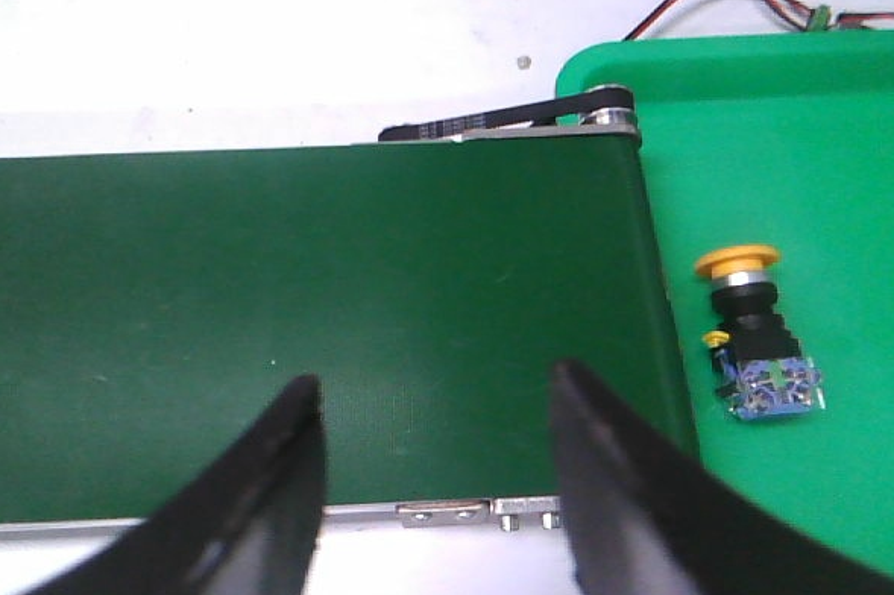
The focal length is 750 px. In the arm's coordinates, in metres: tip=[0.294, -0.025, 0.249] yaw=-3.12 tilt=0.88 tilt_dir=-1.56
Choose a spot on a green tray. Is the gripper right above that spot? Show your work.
Green tray: at (782, 138)
Spot straight below the gripper: (437, 571)
Error right in the picture ≈ 0.189 m
Error up in the picture ≈ 0.209 m
Picture right, in the arm's axes = (cos(yaw), sin(yaw)) = (cos(-3.12), sin(-3.12)) = (-1.000, -0.022)
Picture up, in the arm's axes = (-sin(yaw), cos(yaw)) = (0.022, -1.000)
Move = error right × picture right + error up × picture up = 0.189 × (-1.000, -0.022) + 0.209 × (0.022, -1.000) = (-0.184, -0.213) m
Goal = tip + move = (0.294, -0.025) + (-0.184, -0.213) = (0.110, -0.238) m
Length of the move = √((-0.184)² + (-0.213)²) = 0.281 m
Lined up (within 0.02 m)? 0.281 ≥ 0.02, so no
